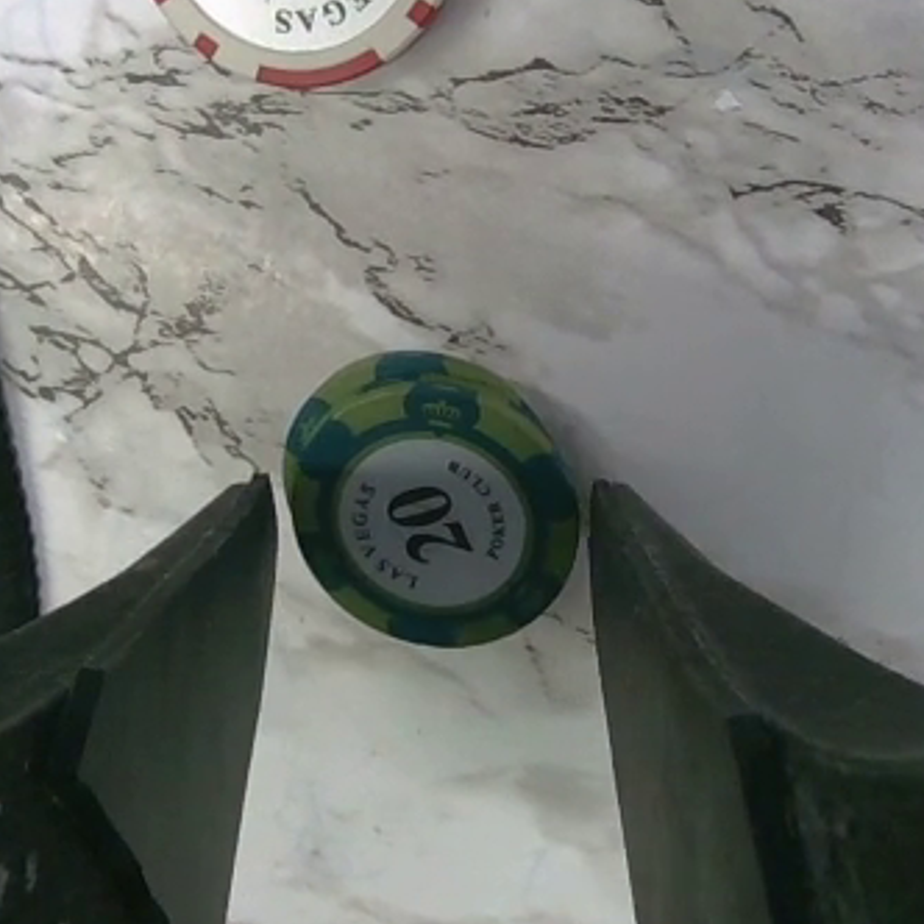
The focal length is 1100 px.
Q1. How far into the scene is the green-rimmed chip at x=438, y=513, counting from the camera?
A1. 14.5 centimetres

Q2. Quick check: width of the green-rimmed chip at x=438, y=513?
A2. 3.9 centimetres

